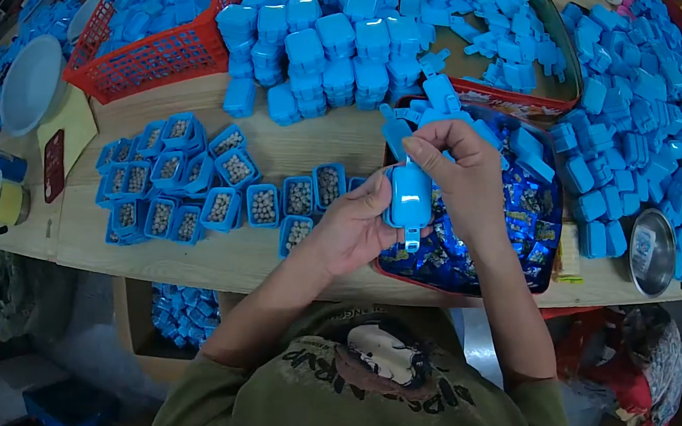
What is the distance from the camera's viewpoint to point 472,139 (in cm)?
24.0

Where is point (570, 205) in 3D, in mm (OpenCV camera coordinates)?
(372, -22, 413)

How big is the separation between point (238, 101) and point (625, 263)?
71.4cm

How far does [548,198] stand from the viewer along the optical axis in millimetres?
377

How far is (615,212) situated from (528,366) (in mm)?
334

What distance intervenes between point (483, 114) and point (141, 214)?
0.540 metres

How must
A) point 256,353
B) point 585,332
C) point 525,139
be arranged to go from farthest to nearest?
point 585,332 → point 525,139 → point 256,353

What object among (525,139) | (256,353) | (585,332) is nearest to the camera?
(256,353)

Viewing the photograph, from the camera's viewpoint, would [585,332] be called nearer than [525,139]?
No

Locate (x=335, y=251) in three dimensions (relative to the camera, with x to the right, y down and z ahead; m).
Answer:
(-0.005, 0.037, 0.305)

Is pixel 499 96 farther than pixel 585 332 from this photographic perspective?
No

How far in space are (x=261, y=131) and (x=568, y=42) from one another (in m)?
0.587

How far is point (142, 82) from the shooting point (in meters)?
0.496

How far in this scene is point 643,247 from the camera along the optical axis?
0.387m

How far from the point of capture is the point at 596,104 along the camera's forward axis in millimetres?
373

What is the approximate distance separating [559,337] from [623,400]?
1.509 ft

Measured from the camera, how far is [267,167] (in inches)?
18.78

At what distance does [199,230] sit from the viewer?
0.422m

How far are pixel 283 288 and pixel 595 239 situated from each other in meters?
0.463

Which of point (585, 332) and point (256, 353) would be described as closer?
point (256, 353)

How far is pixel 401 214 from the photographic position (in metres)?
0.286

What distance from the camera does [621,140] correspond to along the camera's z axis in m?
0.404

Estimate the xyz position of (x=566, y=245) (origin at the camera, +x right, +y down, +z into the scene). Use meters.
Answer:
(0.349, 0.042, 0.396)
